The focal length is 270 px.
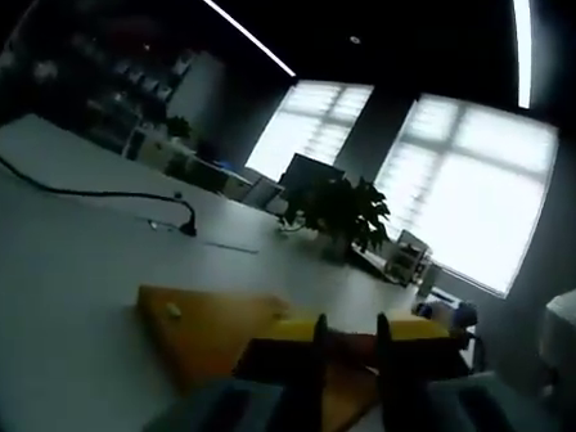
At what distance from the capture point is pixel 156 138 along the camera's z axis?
2.936m

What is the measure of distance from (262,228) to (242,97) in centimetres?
484.9

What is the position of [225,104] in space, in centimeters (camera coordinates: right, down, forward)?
(-133.0, -218.8, 503.8)

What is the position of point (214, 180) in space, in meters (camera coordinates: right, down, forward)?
(-0.901, -0.410, 3.165)

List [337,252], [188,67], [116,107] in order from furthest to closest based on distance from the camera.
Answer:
1. [188,67]
2. [116,107]
3. [337,252]

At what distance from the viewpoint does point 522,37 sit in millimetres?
1060

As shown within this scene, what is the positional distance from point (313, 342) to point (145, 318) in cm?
22.8

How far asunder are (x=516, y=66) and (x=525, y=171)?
118.0 centimetres

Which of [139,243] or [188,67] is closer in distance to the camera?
[139,243]

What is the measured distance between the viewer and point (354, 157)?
335.2cm

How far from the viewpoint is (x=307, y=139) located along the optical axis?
4033 mm

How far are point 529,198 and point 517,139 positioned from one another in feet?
2.315

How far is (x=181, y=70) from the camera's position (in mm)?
4316

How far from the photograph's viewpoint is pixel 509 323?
1.694 meters

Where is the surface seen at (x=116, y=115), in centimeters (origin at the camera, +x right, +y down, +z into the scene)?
(-226.9, -120.3, 278.1)

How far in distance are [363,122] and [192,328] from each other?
3.635 meters

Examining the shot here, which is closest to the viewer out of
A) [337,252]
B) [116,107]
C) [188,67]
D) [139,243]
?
[139,243]

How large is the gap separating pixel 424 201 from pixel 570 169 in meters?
1.725

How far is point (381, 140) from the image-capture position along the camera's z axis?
315.2 cm

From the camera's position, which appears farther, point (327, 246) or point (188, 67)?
point (188, 67)

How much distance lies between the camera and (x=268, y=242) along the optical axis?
0.888m

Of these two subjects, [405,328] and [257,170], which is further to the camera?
[257,170]

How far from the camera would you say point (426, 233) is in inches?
100.40
